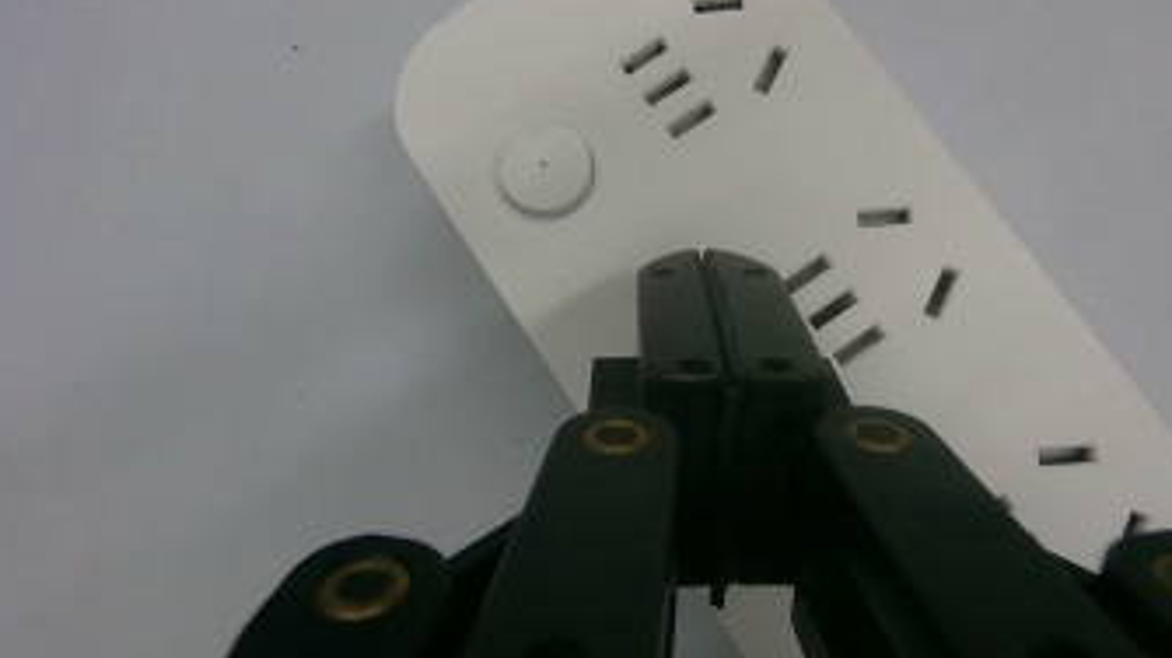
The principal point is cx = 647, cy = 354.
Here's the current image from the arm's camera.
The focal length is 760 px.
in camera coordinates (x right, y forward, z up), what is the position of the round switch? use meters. [-0.015, 0.114, 0.029]
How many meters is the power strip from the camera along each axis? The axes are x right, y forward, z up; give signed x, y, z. [0.000, 0.117, 0.038]
